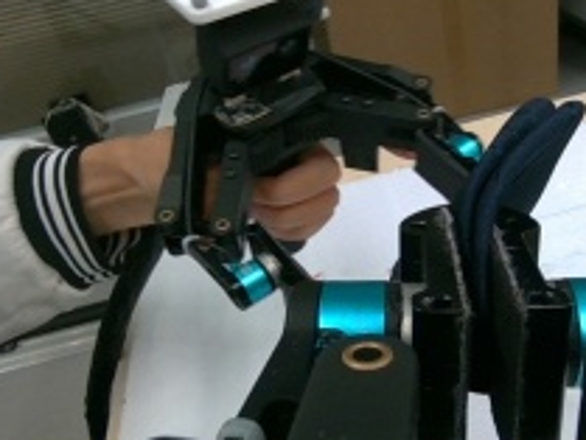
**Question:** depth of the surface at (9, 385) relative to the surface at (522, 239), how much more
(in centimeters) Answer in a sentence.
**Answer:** It's 155.6 cm farther away.

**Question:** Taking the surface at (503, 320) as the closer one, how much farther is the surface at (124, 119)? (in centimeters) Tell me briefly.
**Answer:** 261.3 cm, approximately.

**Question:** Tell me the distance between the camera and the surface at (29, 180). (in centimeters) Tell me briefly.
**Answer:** Roughly 33.9 cm.

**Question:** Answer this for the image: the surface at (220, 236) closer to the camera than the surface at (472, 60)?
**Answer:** Yes.

